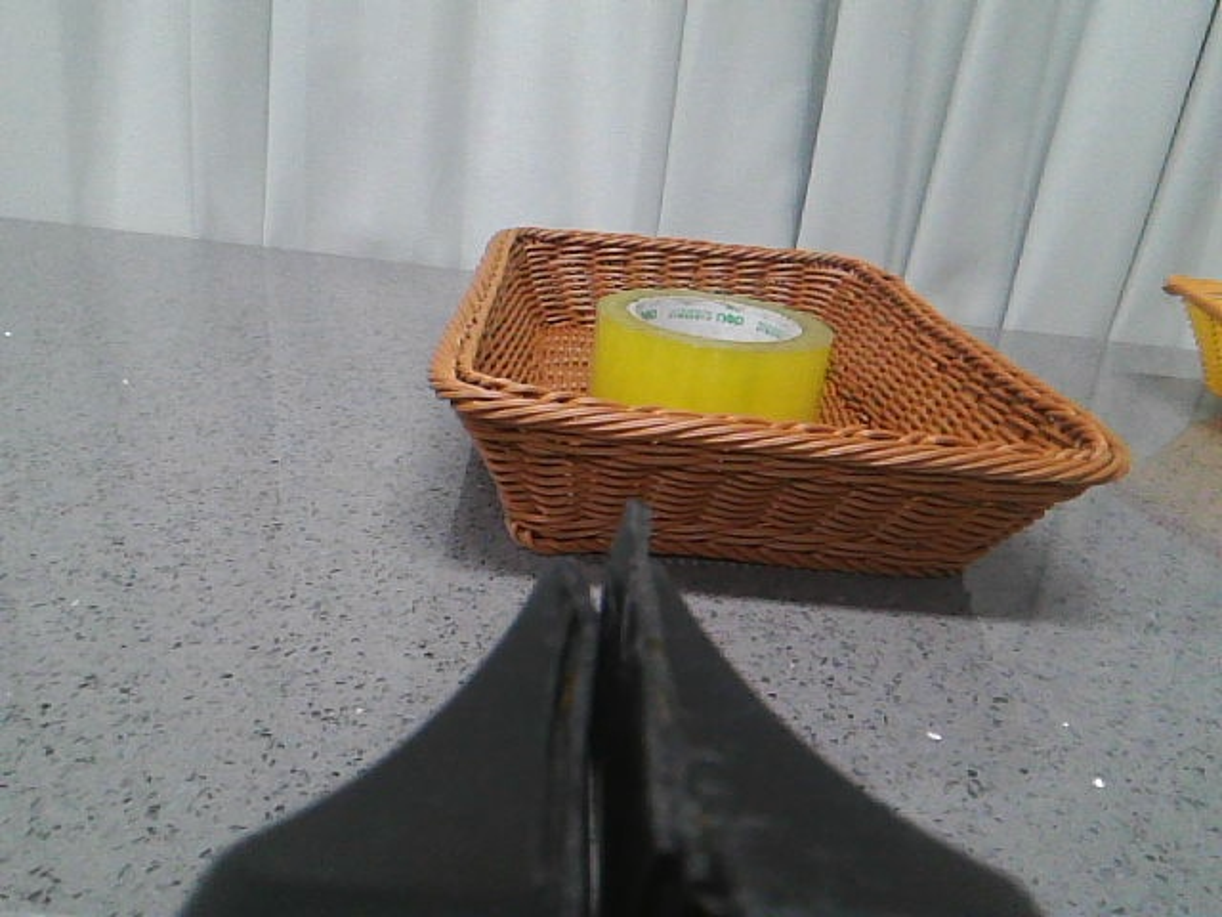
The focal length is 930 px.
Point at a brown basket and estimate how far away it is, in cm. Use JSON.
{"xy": [940, 449], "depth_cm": 30.0}
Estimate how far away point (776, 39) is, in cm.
72.3
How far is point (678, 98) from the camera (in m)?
0.73
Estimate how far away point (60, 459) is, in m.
0.37
